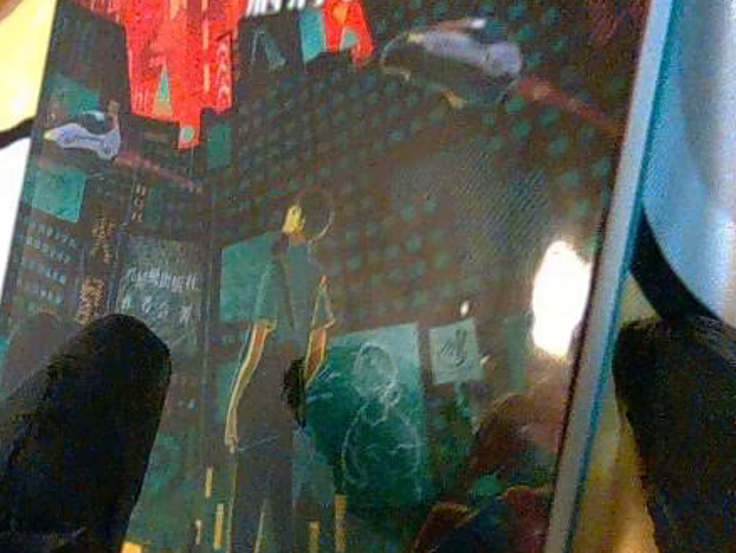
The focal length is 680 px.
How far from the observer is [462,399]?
96 millimetres

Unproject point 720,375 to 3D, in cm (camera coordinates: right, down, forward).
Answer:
(4.1, 1.2, 8.0)

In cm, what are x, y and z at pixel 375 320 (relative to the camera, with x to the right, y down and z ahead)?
(0.1, 0.7, 10.7)

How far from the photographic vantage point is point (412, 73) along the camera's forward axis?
0.352 feet

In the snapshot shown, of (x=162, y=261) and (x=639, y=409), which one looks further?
(x=162, y=261)

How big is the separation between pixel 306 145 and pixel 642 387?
0.069m

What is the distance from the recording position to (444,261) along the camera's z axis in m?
0.098

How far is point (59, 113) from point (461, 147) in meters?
0.123

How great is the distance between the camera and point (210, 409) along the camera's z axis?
13.3 cm

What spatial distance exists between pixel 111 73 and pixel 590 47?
117 millimetres

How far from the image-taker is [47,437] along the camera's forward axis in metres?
0.068

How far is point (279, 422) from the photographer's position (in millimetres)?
124

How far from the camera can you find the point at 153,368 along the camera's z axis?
0.093 meters

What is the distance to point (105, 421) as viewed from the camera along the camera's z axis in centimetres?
7.7

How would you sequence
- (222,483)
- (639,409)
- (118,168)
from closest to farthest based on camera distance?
(639,409) < (222,483) < (118,168)

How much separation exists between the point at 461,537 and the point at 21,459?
5.8 cm

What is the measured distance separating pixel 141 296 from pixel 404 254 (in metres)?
0.071

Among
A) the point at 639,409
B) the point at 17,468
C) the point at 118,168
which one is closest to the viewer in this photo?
the point at 17,468

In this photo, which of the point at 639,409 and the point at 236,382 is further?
the point at 236,382

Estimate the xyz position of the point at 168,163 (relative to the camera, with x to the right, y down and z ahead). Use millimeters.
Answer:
(-43, -24, 148)

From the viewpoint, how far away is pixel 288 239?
12.4 cm

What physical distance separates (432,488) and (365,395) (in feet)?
0.067
